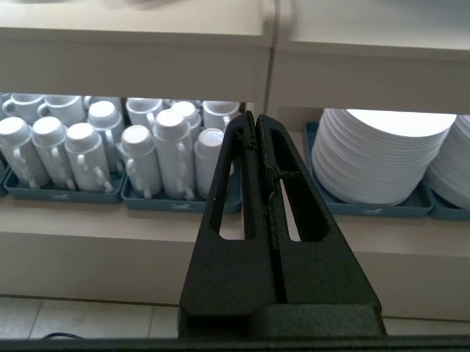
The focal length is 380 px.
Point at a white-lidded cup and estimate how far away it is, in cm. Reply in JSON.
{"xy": [136, 144], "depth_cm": 76.2}
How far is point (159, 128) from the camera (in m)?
0.73
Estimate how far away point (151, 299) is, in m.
1.07
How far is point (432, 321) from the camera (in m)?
1.08
